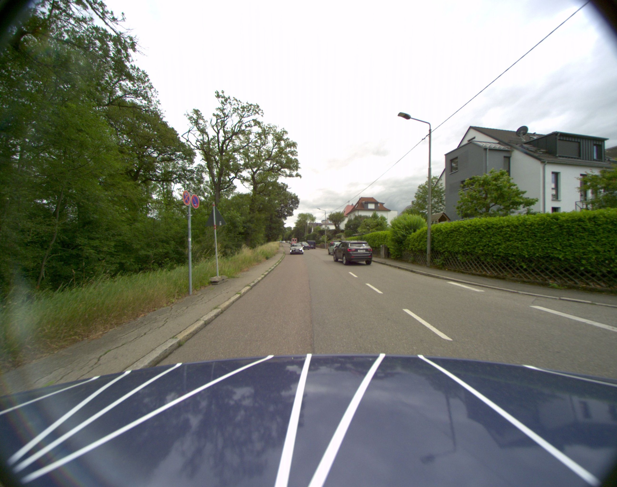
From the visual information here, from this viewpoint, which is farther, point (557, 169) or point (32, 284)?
point (557, 169)

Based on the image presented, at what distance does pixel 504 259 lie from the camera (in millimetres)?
7974

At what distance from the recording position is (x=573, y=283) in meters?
6.62

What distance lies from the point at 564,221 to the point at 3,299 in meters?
16.3

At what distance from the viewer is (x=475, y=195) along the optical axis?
1144cm

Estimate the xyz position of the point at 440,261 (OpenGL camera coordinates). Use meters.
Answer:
(6.68, -0.80, -11.11)

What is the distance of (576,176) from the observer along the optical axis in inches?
709

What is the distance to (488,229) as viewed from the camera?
8566 mm

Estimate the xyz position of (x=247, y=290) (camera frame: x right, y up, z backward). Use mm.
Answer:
(-2081, -1517, -7293)

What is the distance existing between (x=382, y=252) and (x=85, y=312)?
56.2 ft

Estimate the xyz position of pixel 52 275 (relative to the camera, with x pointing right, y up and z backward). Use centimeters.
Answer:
(-1296, -150, -1091)

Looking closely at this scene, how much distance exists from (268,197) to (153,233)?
1435 cm

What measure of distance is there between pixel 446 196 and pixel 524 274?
690 inches

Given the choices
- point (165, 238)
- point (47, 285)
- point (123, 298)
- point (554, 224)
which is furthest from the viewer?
point (165, 238)

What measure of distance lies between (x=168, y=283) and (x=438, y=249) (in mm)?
11744

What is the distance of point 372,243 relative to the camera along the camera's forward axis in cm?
2125

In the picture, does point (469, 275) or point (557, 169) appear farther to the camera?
point (557, 169)

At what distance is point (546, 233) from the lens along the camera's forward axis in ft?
23.2

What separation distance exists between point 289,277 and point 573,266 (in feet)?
32.2

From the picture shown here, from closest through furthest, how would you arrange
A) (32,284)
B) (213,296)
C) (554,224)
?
1. (213,296)
2. (554,224)
3. (32,284)

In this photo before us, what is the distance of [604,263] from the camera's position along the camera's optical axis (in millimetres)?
6202

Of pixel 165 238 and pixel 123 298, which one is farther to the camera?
pixel 165 238

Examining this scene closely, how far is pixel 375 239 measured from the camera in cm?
2053
